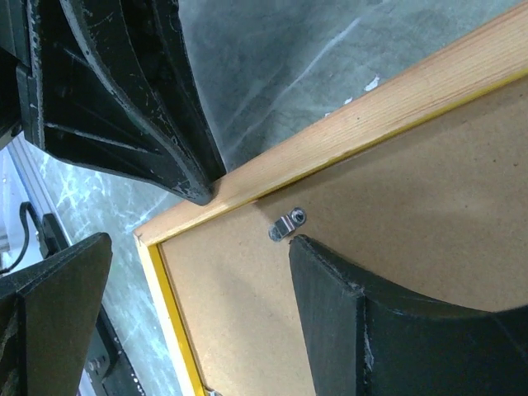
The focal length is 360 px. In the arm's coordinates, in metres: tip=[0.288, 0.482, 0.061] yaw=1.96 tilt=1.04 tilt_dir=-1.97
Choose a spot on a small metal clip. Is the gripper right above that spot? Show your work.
Small metal clip: pixel (288, 223)
Where the gripper would land: (258, 226)
Gap right in the image ~ 0.017 m
Gap up in the image ~ 0.005 m
Image right, in the arm's axes = (cos(yaw), sin(yaw)) = (cos(1.96), sin(1.96)) = (-0.379, 0.925)
Image up, in the arm's axes = (-sin(yaw), cos(yaw)) = (-0.925, -0.379)
Move = gap right * image right + gap up * image up = 0.017 * (-0.379, 0.925) + 0.005 * (-0.925, -0.379) = (-0.011, 0.014) m
New position = tip + move = (0.288, 0.482) + (-0.011, 0.014) = (0.277, 0.496) m
Length of the move = sqrt((-0.011)**2 + 0.014**2) = 0.018 m
Lined up (within 0.02 m)? 0.018 < 0.02, so yes
